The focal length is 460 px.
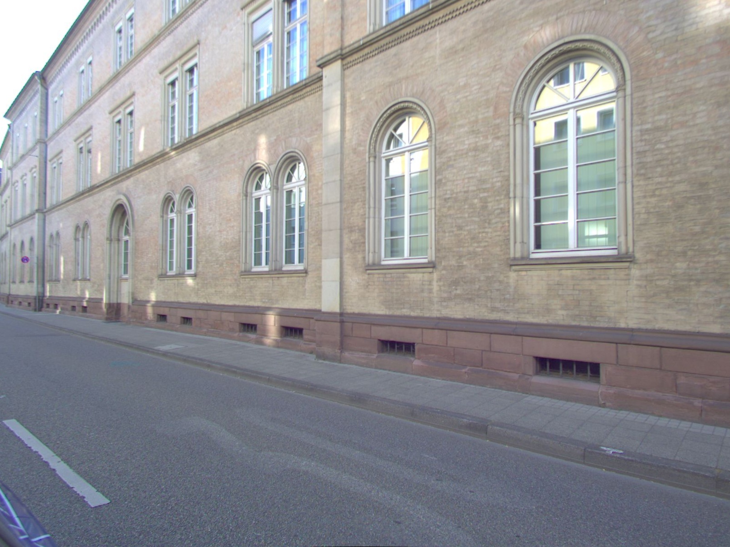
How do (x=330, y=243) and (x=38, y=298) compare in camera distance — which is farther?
(x=38, y=298)

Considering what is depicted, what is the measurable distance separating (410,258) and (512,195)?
7.05ft

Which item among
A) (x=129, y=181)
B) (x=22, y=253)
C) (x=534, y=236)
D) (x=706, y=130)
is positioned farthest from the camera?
(x=22, y=253)

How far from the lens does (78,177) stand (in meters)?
23.3

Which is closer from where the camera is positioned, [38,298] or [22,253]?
[38,298]

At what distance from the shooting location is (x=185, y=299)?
14.3m

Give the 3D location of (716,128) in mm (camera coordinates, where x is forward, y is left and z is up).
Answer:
(4918, -3795, 1525)

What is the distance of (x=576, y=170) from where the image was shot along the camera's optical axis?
611cm

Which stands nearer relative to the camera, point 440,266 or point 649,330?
point 649,330

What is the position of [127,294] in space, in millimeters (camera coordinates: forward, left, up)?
(19021, 9918, -854)

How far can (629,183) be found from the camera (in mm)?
5442

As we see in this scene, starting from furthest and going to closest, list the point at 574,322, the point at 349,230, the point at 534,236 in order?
1. the point at 349,230
2. the point at 534,236
3. the point at 574,322

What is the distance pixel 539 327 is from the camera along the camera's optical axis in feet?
20.2

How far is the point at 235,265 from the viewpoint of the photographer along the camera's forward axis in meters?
12.2

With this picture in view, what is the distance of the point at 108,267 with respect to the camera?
19373 millimetres

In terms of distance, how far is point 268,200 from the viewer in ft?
38.8

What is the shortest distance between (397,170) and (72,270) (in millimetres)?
21354

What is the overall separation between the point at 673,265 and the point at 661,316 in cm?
57

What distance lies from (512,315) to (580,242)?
4.28 ft

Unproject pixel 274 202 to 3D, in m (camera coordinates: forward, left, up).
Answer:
(11.08, 2.20, 1.68)

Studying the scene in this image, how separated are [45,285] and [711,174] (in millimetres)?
32028

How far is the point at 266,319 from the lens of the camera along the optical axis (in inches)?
433

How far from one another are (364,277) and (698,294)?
5.07 metres
